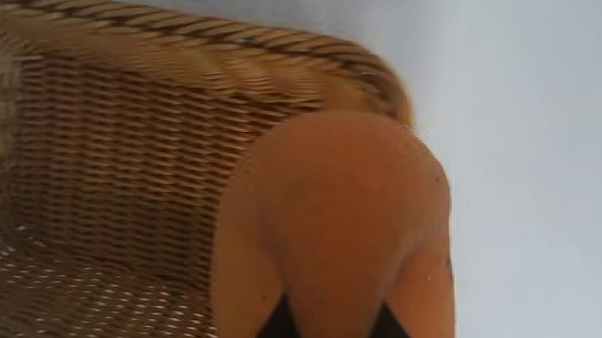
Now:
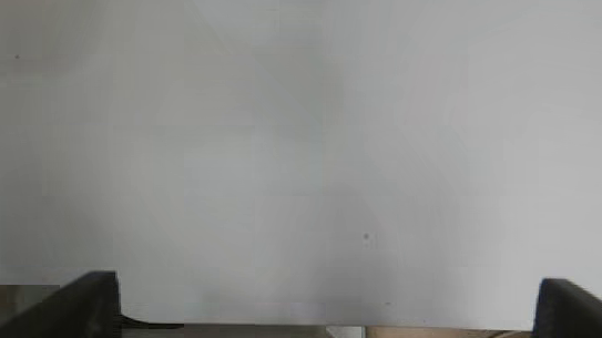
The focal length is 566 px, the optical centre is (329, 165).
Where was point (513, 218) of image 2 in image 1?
out of view
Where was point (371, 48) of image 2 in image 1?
out of view
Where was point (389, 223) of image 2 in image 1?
out of view
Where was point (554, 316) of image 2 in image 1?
on the gripper
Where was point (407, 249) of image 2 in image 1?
out of view
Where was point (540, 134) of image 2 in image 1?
out of view
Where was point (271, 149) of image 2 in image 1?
out of view
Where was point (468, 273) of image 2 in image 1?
out of view
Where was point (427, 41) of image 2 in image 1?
out of view
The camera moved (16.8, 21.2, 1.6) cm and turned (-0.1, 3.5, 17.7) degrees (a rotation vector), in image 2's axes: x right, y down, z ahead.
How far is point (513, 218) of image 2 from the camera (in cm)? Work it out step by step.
Match in image 1: out of view, so can't triangulate
Depth by eye: about 31.0 cm
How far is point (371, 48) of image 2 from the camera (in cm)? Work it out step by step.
Match in image 1: out of view, so can't triangulate
Depth by eye: about 30.6 cm
